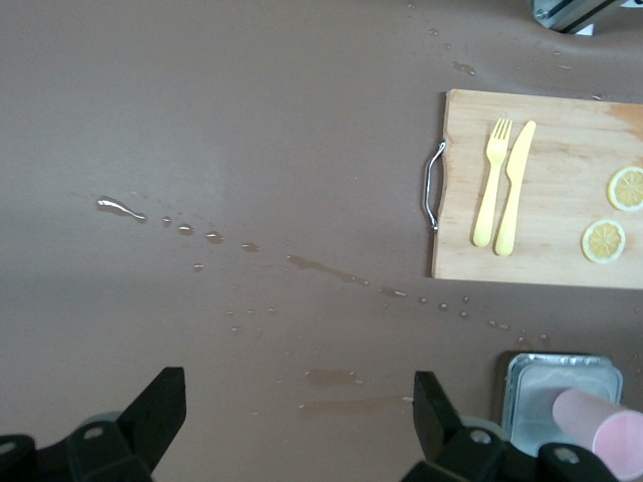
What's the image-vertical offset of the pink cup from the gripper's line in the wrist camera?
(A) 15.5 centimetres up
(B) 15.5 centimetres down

B

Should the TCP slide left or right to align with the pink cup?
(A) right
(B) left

A

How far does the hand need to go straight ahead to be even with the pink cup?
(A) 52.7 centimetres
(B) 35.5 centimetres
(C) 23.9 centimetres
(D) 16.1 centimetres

C

